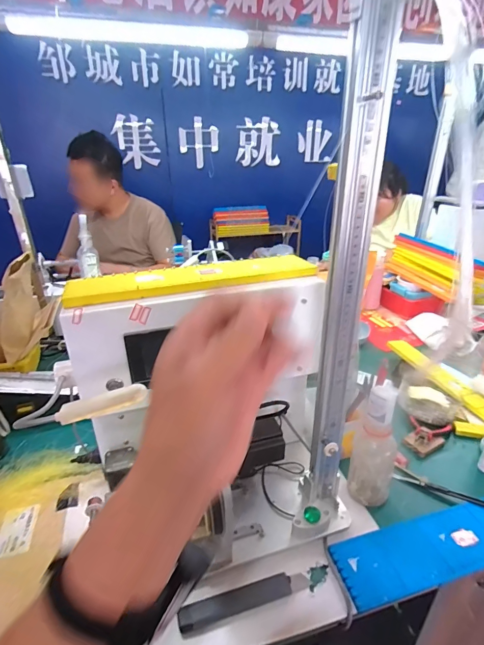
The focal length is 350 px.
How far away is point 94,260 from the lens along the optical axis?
4.060 ft

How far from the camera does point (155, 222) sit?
5.503 ft

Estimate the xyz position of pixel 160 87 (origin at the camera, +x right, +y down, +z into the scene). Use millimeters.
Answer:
(-519, -1498, 2244)

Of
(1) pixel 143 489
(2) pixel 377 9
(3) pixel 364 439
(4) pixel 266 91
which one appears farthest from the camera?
(4) pixel 266 91

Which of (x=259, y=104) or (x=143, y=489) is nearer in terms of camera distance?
(x=143, y=489)

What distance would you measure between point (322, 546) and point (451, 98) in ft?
4.324

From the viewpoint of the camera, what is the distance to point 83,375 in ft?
1.504

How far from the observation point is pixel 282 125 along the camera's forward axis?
2457 mm

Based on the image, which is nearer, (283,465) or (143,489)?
(143,489)

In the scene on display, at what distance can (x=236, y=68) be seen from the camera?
2.228 metres

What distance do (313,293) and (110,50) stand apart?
2383 mm

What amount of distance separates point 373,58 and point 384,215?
62.62 inches

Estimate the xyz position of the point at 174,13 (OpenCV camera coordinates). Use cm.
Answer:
(-38.8, -177.8, 202.2)

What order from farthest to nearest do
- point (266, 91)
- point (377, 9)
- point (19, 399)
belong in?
point (266, 91) → point (19, 399) → point (377, 9)

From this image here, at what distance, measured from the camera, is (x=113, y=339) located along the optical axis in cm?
44.9

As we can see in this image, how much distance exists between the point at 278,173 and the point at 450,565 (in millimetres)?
2595

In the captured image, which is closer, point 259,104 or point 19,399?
point 19,399

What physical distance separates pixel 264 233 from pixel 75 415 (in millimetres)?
2286

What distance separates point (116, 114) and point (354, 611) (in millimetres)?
2733

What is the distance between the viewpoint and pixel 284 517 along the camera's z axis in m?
0.530

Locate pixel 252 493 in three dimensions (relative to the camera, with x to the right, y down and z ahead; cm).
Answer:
(1.7, 27.6, 56.7)

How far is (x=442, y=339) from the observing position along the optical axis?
3.346 feet

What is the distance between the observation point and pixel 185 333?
22.8 centimetres
